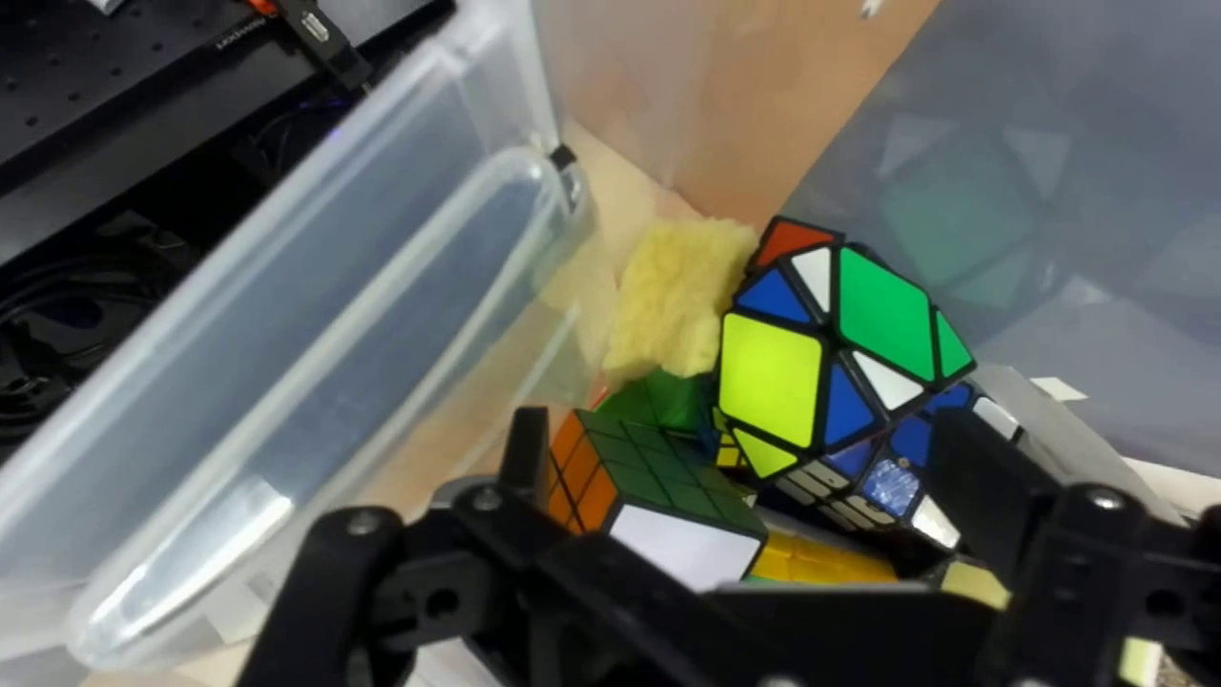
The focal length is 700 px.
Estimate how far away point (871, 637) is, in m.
0.087
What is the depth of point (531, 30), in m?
0.108
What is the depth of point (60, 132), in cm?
37.2
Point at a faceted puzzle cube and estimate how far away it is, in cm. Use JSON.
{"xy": [841, 344], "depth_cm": 19.0}
